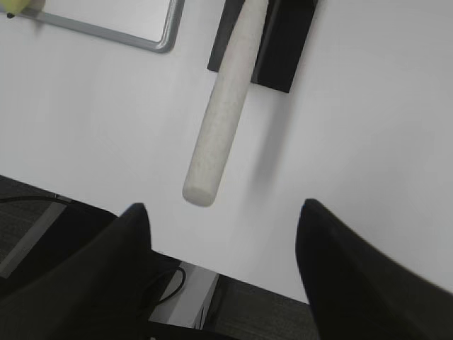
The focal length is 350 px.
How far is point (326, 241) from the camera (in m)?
0.092
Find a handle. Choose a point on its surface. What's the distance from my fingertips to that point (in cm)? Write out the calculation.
Where the fingertips would meet: at (224, 230), depth ≈ 12.1 cm
Handle: at (217, 131), depth ≈ 17.9 cm
Forward = object depth - fingertip depth = 17.9 - 12.1 = 5.8 cm
Right of the fingertips ≈ -0.4 cm
Down from the fingertips ≈ -3.9 cm
Total distance = √(forward² + right² + down²) = √(5.8² + (-0.4)² + (-3.9)²) = 7.0 cm
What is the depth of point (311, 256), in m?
0.105
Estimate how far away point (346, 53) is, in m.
0.307
